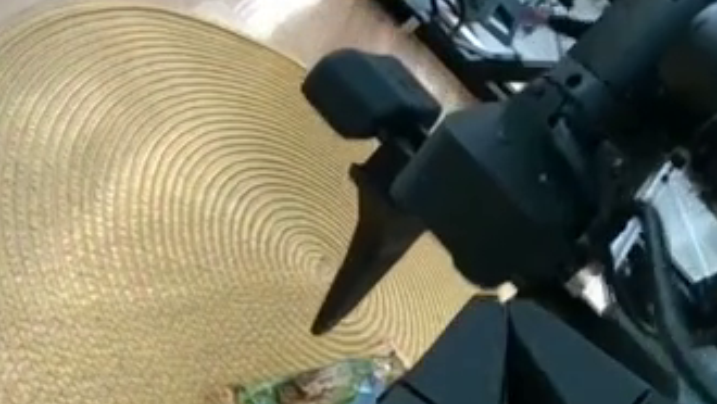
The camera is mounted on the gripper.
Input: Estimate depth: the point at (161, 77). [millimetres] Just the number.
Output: 391
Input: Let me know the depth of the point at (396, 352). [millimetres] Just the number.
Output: 386
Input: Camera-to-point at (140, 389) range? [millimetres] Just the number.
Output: 264
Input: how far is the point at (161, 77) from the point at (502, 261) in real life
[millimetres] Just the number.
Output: 238
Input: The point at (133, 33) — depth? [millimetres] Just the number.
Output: 398
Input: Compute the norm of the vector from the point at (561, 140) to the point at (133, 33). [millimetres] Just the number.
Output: 260
